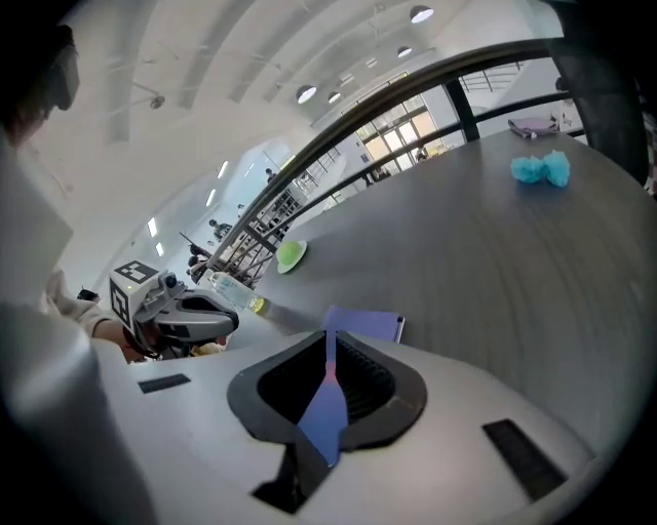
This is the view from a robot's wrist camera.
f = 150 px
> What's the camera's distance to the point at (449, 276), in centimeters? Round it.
About 18 cm
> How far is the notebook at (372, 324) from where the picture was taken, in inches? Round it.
About 8 in
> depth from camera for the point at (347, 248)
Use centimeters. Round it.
About 39 cm
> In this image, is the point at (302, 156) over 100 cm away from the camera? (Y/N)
N
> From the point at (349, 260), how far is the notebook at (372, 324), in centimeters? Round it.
About 17 cm
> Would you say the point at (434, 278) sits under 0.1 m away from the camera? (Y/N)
N
